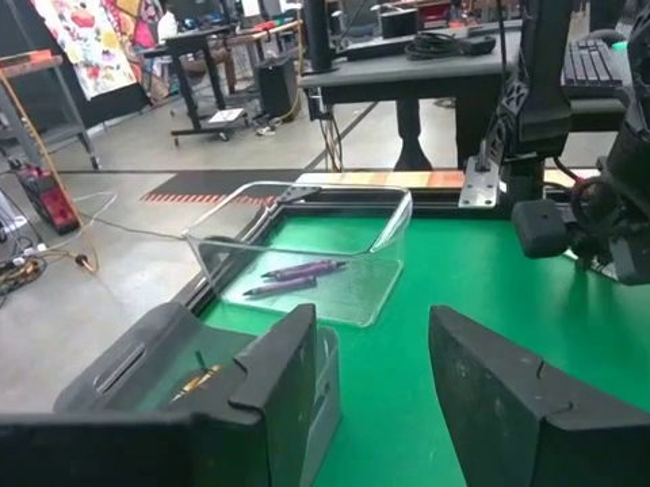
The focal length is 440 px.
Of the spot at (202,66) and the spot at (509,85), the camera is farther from the spot at (202,66).
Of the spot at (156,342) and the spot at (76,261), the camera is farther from the spot at (76,261).
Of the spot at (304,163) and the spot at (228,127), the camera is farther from the spot at (228,127).
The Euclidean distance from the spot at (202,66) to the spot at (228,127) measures 0.80m.
